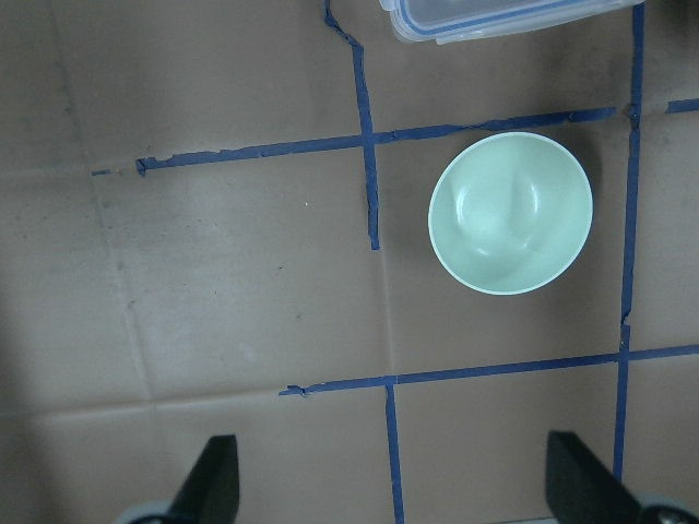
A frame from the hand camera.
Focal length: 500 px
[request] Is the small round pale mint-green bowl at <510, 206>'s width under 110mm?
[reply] no
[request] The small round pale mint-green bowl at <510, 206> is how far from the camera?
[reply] 45.9cm
